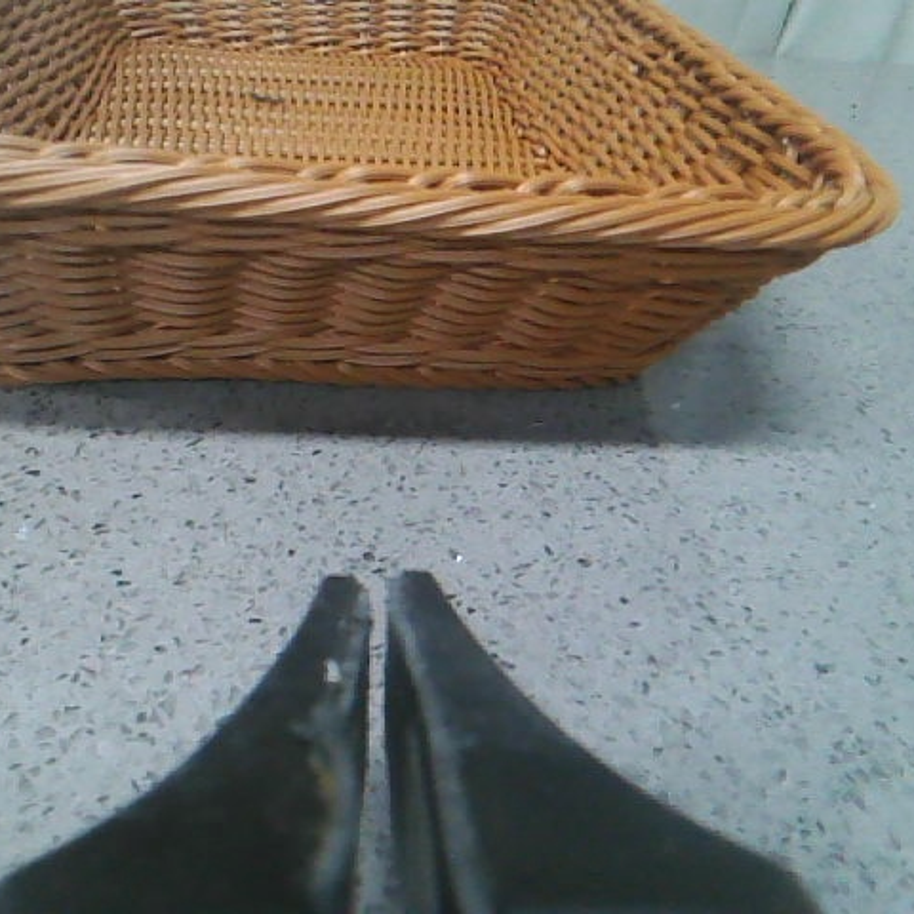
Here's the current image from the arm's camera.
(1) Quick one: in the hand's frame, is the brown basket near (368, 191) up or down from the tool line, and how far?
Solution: Up: 2.0 inches.
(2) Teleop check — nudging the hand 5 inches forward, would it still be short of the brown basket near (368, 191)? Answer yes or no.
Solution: No.
